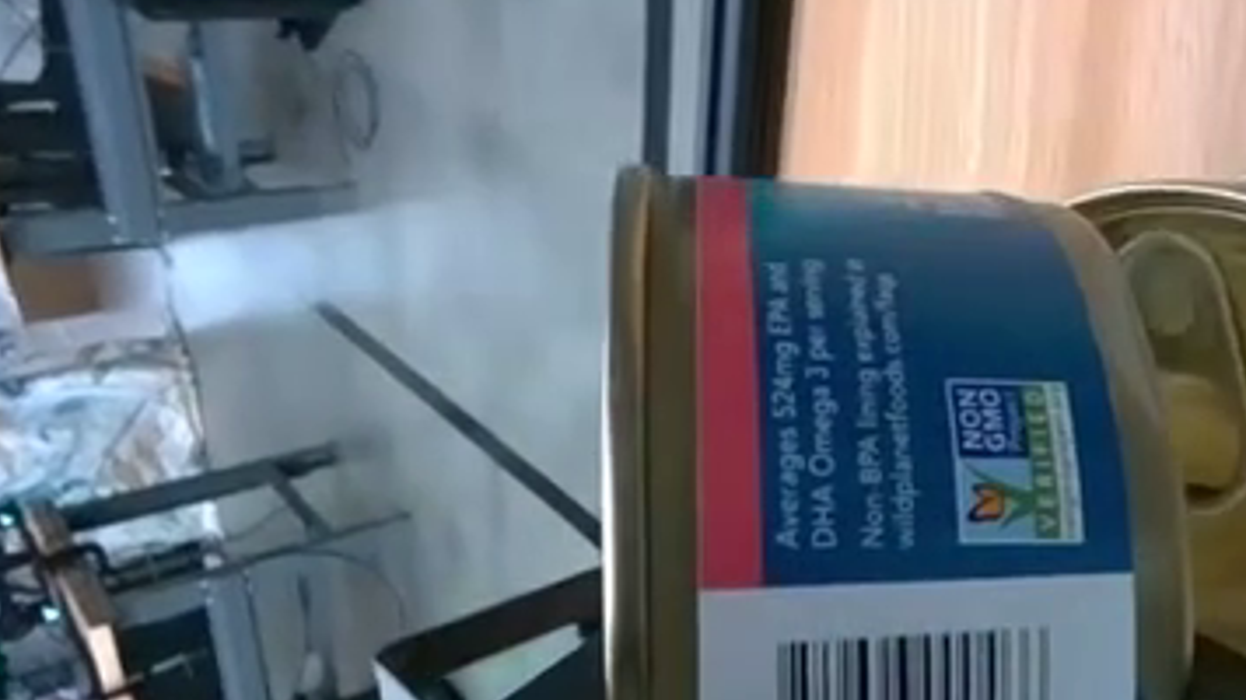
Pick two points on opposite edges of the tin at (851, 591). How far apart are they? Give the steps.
True span ≈ 4.3 cm
Edges: (610, 591), (1184, 591)
Apparent span = 1184 − 610 = 574 px
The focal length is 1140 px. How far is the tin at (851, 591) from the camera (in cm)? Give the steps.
Distance from the camera = focal length × true span / apparent span = 1140 × 4.3 / 574 = 8.5 cm
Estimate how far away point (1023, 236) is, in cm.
9.7
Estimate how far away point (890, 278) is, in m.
0.090
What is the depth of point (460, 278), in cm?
245.7
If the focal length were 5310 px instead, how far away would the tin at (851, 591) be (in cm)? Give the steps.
Distance from the camera = focal length × true span / apparent span = 5310 × 4.3 / 574 = 39.8 cm
